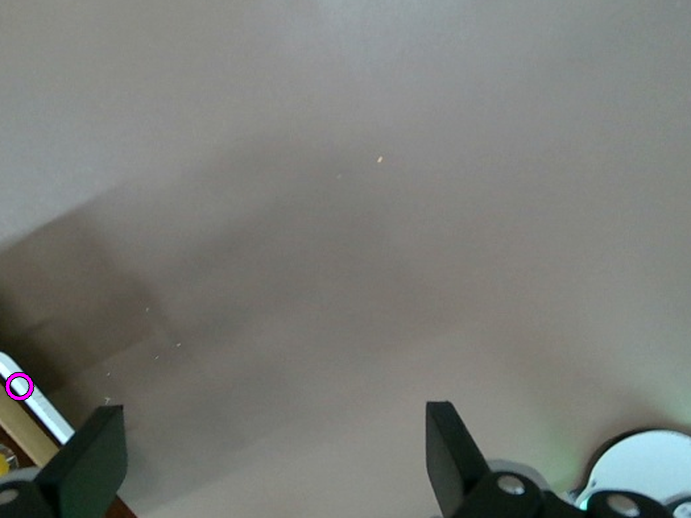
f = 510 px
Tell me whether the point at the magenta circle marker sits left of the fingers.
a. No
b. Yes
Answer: b
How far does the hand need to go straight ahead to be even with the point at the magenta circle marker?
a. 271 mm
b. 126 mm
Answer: a
